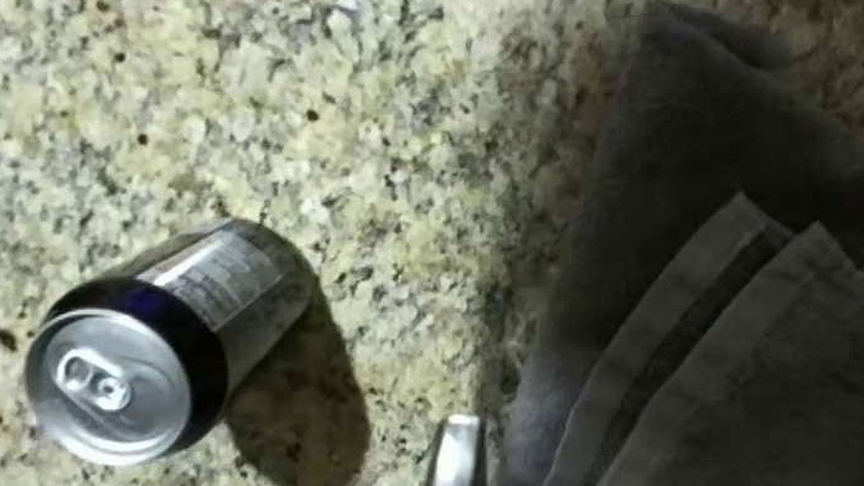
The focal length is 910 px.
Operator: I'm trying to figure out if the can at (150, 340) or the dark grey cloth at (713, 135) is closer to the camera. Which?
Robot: The can, I think.
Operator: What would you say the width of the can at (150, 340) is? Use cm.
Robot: The can at (150, 340): about 5.7cm.
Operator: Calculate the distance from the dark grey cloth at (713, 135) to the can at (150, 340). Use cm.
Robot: Roughly 21.9cm.
